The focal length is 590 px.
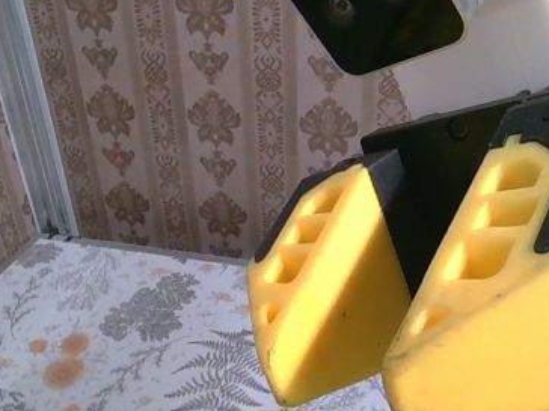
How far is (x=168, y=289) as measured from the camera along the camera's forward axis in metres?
0.686

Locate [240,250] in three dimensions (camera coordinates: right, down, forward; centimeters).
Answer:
(-4.7, 6.3, 80.8)

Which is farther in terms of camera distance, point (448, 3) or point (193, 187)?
point (193, 187)

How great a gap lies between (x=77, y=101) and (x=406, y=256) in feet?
2.233

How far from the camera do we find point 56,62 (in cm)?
74.2

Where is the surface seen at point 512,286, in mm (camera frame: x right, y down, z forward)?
(39, 13, 97)

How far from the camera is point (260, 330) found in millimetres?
130

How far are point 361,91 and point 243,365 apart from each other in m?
0.321

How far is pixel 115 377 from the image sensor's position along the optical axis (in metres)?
0.567

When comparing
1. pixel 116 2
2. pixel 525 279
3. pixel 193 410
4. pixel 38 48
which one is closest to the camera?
pixel 525 279

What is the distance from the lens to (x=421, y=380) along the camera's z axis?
3.87 inches

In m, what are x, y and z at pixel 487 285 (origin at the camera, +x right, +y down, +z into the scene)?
(0.037, 0.014, 0.100)

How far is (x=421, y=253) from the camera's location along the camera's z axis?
169 millimetres

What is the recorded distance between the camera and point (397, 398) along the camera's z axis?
0.099 metres

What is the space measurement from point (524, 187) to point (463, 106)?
49 millimetres

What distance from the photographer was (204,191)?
2.550 ft

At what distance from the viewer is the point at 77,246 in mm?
769

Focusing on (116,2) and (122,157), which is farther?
(122,157)

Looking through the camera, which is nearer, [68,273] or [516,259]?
[516,259]

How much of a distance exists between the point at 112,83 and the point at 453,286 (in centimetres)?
69.1

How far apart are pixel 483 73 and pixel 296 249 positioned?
7.0 centimetres

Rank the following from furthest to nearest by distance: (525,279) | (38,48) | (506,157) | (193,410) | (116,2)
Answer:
(38,48) > (116,2) > (193,410) > (506,157) > (525,279)

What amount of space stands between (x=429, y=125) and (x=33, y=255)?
2.283ft
